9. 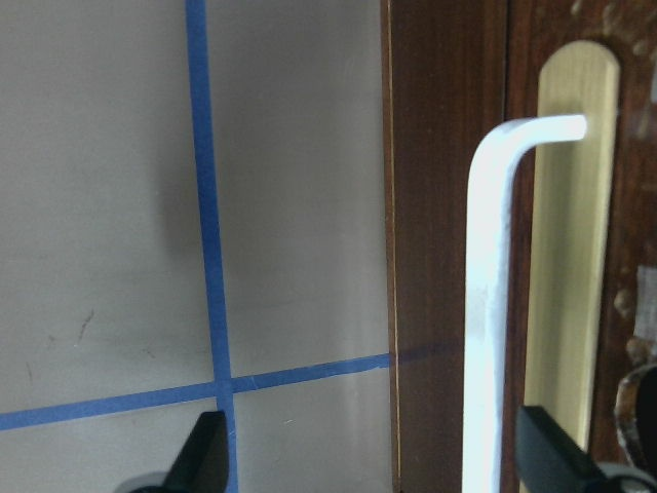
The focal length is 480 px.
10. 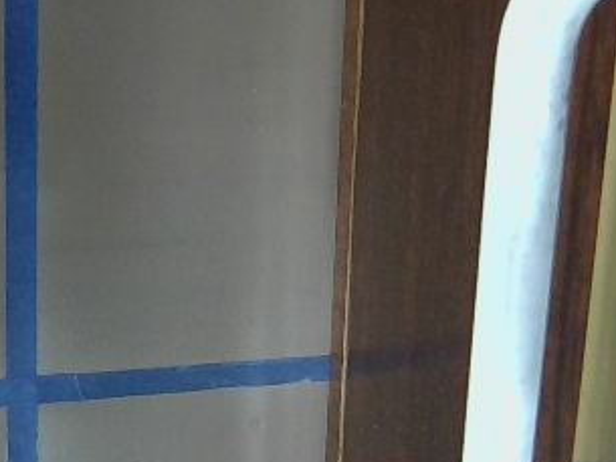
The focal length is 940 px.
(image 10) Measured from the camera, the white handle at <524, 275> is 169mm away.
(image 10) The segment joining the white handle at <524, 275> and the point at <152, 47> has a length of 163mm.
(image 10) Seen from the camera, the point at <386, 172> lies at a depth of 291mm.
